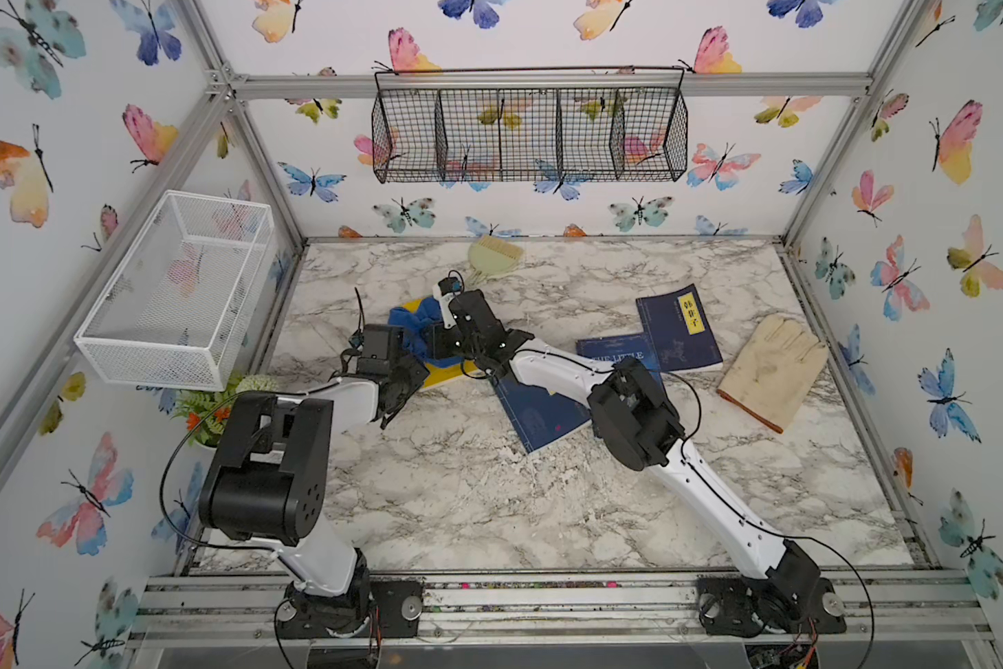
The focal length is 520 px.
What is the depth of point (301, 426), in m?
0.49
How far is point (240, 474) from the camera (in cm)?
47.7
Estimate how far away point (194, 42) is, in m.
0.87
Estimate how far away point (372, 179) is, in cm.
92.9
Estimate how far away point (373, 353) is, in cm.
77.2
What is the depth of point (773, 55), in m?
0.93
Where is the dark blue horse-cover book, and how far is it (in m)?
(675, 324), 1.069 m
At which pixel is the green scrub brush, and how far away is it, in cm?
(489, 256), 120.3 cm
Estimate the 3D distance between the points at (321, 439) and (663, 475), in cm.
42.9
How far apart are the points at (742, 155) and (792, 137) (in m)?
0.10
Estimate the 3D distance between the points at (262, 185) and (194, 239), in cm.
32.4
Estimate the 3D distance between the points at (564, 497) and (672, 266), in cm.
58.2
